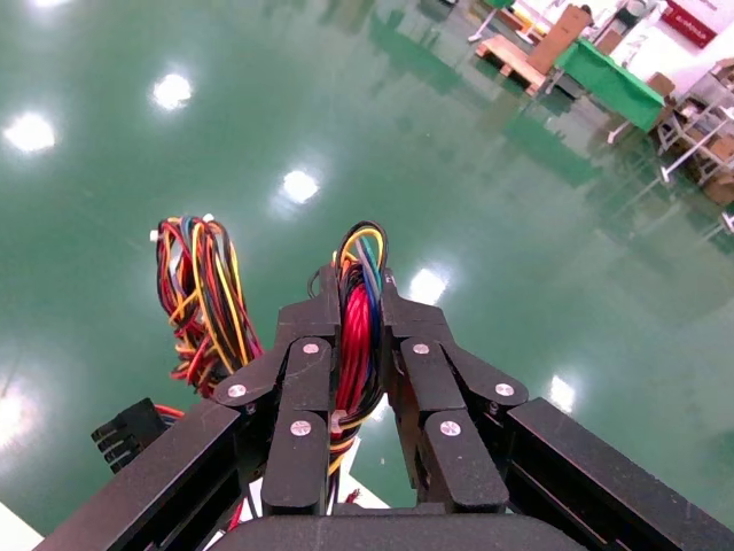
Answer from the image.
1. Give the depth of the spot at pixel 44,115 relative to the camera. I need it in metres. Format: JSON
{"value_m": 1.67}
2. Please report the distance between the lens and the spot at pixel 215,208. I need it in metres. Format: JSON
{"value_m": 1.79}
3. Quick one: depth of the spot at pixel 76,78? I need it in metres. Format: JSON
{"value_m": 1.88}
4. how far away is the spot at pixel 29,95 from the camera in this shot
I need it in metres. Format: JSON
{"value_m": 1.70}
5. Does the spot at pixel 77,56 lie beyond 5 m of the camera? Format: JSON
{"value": false}
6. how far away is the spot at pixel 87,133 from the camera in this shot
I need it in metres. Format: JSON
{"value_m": 1.72}
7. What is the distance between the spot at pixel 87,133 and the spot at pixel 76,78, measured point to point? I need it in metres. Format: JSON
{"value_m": 0.34}
